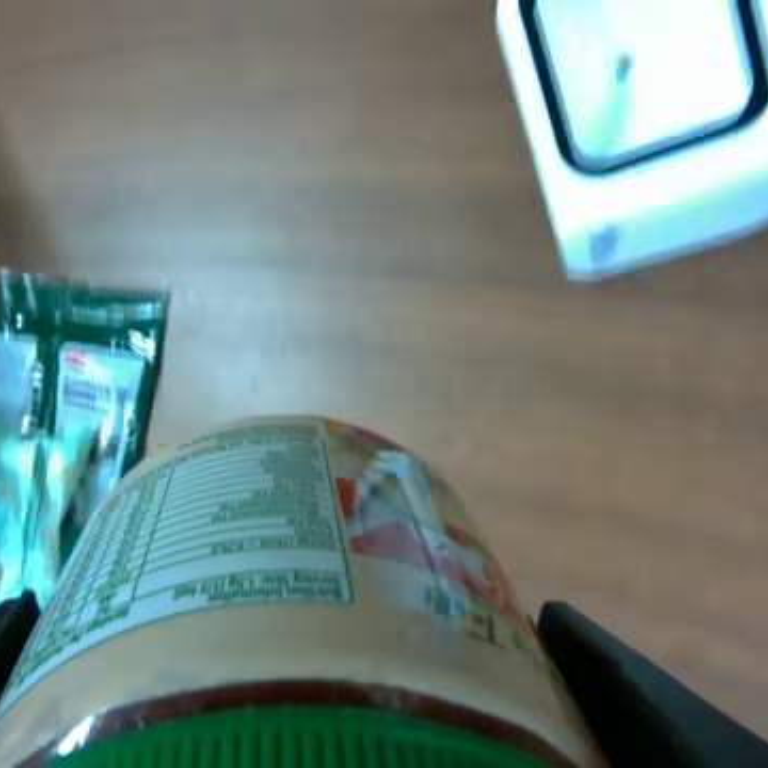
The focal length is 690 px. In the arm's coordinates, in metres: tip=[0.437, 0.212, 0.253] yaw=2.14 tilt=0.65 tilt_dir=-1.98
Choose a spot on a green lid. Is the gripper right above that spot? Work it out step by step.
Green lid: at (286, 737)
Spot straight below the gripper: (286, 636)
Offset right in the picture ≈ 0.016 m
Offset up in the picture ≈ 0.003 m
Picture right, in the arm's axes = (cos(yaw), sin(yaw)) = (cos(2.14), sin(2.14)) = (-0.539, 0.842)
Picture up, in the arm's axes = (-sin(yaw), cos(yaw)) = (-0.842, -0.539)
Move = offset right × picture right + offset up × picture up = 0.016 × (-0.539, 0.842) + 0.003 × (-0.842, -0.539) = (-0.011, 0.012) m
Goal = tip + move = (0.437, 0.212) + (-0.011, 0.012) = (0.426, 0.224) m
Length of the move = √((-0.011)² + 0.012²) = 0.016 m
Lined up (within 0.02 m)? 0.016 < 0.02, so yes
